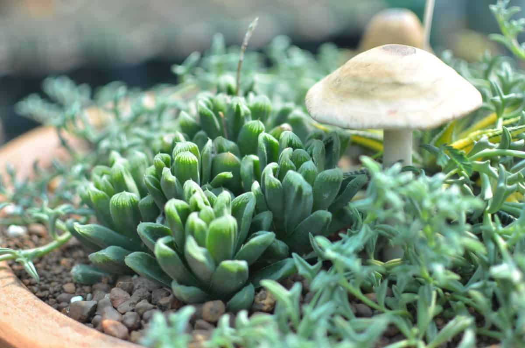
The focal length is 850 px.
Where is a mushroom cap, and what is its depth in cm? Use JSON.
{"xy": [392, 92], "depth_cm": 24.8}
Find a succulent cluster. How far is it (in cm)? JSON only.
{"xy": [215, 203], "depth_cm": 25.6}
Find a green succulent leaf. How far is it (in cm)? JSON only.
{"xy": [296, 199], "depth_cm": 26.4}
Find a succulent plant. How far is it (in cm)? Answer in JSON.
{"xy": [209, 247], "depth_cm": 25.0}
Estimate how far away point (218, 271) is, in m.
0.249
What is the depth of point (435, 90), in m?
0.250
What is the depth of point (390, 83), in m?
0.250
